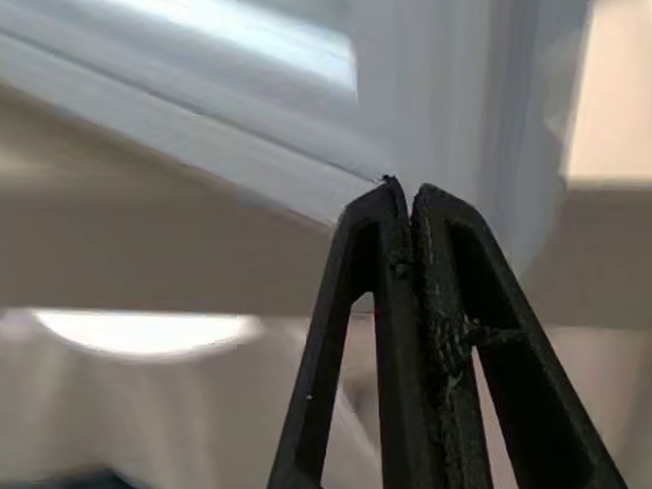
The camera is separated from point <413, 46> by 25.6 cm.
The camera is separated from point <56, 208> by 40.4 cm.
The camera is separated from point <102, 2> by 35.0 cm.
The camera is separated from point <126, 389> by 64.7 cm.
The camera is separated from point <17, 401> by 70.4 cm.
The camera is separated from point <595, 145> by 38.9 cm.
